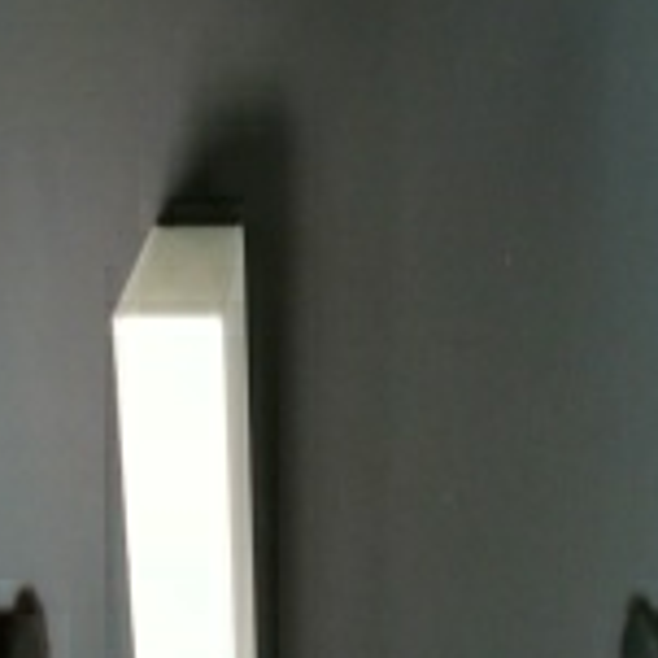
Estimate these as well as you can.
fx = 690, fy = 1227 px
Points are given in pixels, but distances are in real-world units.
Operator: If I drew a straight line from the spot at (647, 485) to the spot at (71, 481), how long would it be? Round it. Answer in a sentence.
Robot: As the crow flies, the spot at (647, 485) to the spot at (71, 481) is 0.13 metres.
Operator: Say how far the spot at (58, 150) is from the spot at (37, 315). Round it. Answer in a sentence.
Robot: The distance of the spot at (58, 150) from the spot at (37, 315) is about 0.02 metres.
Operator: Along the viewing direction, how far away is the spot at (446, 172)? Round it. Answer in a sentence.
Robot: The spot at (446, 172) lies at roughly 0.15 metres from the camera.
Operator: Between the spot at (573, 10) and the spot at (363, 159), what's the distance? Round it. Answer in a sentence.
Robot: The real-world distance between the spot at (573, 10) and the spot at (363, 159) is approximately 0.04 metres.
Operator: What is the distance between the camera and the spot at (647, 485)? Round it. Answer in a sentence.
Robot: The distance between the lens and the spot at (647, 485) is 0.16 metres.
